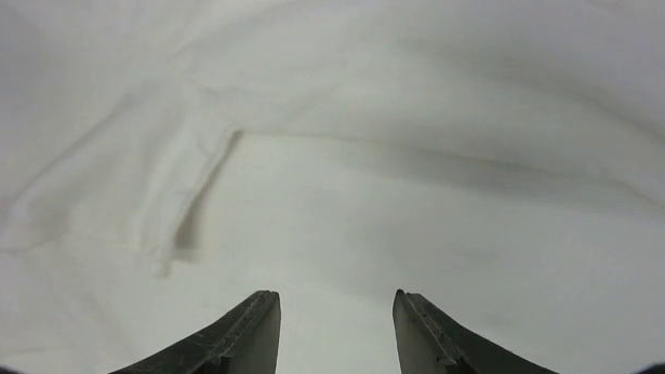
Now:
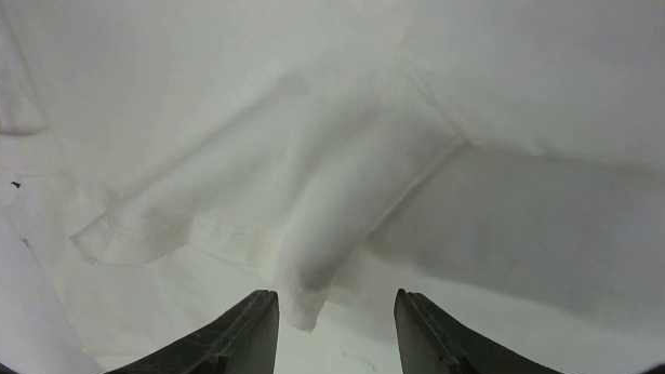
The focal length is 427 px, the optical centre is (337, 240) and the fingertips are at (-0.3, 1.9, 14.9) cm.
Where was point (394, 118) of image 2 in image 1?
[194, 121]
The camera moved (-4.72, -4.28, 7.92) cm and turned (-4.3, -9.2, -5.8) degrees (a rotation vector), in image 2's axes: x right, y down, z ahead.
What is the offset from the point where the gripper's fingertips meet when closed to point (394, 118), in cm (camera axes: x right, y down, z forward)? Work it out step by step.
Same point in image 1: (194, 121)
Lens distortion: small
Without the rotation = (194, 121) rotated by (4.3, 9.2, 5.8) degrees = (278, 80)
Disparity in x = 278 − 394 = -116 px
Pixels from centre = 278 − 337 = -59 px
Depth = (focal length × move right − pixels from centre × move ahead) / disparity = (427 × (-4.72) − (-59) × 7.92) / (-116) = (-2015.44 − (-467.28)) / (-116) = -1548.16 / (-116) = 13.3 cm
Right of the camera = (x − centre x) × depth / focal length = (394 − 337) × 13.3 / 427 = 1.8 cm
Down from the camera = (y − centre y) × depth / focal length = (118 − 240) × 13.3 / 427 = -3.8 cm
Offset = (right, down, depth) − fingertips = (1.8, -3.8, 13.3) − (-0.3, 1.9, 14.9) = (2.1, -5.7, -1.6) cm
Would the fingertips close on that exact spot? no
